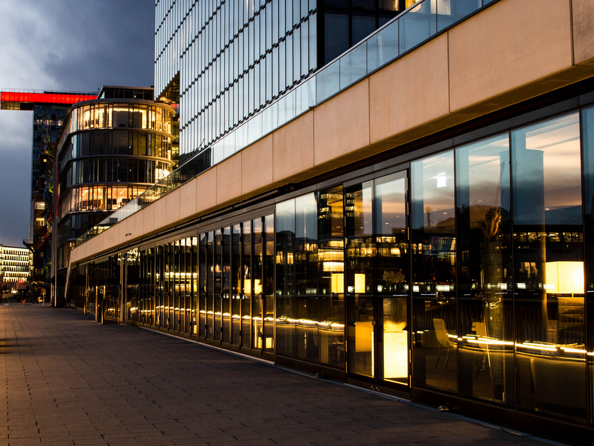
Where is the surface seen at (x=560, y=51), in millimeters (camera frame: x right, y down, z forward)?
(2500, -1630, 7215)

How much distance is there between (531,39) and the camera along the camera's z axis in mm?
7612

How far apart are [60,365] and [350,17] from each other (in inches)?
724

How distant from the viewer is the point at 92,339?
2369 centimetres

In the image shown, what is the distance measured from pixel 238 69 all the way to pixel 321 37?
33.7 ft

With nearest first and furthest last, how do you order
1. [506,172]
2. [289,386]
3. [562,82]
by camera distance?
1. [562,82]
2. [506,172]
3. [289,386]

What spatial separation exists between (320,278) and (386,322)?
2.61 meters

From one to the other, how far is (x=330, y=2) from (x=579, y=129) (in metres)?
22.1

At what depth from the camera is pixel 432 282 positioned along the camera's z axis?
33.9ft

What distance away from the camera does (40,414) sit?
378 inches

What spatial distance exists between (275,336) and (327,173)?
4.20m

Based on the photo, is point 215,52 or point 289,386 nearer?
point 289,386

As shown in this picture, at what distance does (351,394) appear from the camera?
11.5m

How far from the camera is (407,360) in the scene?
10872 millimetres

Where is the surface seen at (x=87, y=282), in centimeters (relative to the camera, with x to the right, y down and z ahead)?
(-1543, 435, 5450)

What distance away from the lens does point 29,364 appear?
15.9 metres

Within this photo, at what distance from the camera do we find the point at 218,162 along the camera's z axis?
62.6 feet

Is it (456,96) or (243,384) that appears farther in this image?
(243,384)

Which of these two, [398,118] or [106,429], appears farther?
[398,118]

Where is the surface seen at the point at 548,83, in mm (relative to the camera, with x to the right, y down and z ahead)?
(2558, -1417, 7725)

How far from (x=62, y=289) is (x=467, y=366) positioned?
244 ft

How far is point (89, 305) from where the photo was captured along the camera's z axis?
159ft

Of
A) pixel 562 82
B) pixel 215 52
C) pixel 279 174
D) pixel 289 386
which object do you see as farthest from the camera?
pixel 215 52
